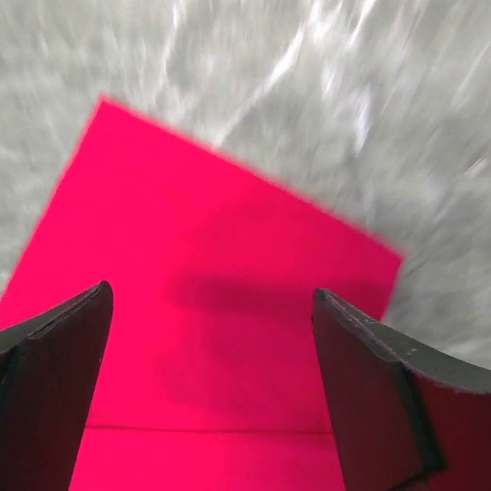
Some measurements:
How far is the red cloth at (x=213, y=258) in front of your fingers, counting only the gripper's forward direction in metres? Just the number. -> 0.051
